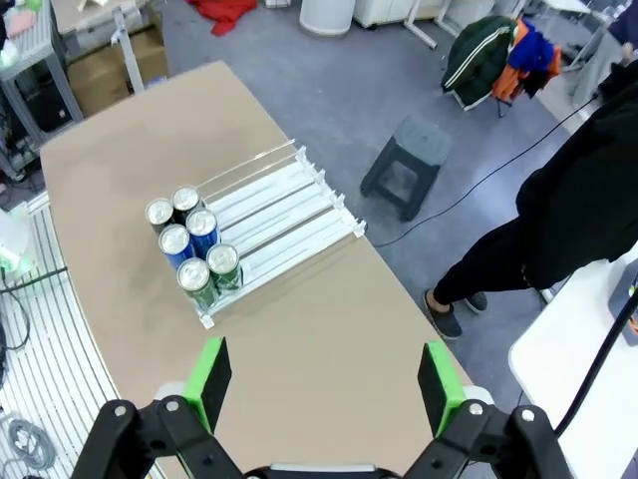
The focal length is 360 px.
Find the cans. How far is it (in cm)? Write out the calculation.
Location: (189, 249)
Endpoints: (165, 227), (186, 259)
Span in the image = √((186 − 165)² + (259 − 227)²) = 38 px
Physical span ≈ 6.4 cm
Depth = focal length × physical span ÷ span in the image = 360 × 6.4 ÷ 38 = 60.6 cm
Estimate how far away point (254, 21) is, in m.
2.378
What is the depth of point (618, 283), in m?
0.816
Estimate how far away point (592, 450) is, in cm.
61.4
